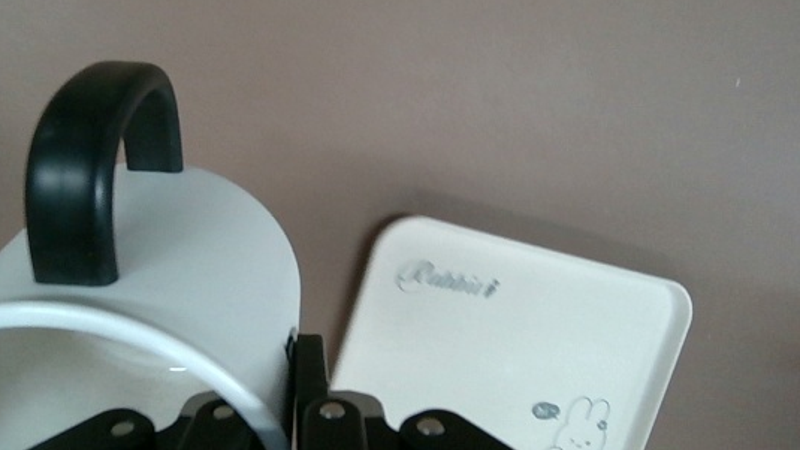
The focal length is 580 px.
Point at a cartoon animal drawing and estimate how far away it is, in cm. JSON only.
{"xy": [582, 435], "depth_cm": 51.3}
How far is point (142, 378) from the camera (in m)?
0.19
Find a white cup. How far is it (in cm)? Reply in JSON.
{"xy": [24, 358], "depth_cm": 15.9}
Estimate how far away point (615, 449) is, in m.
0.52
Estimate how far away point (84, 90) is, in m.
0.10
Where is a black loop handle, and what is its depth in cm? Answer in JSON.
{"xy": [114, 102], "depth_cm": 10.5}
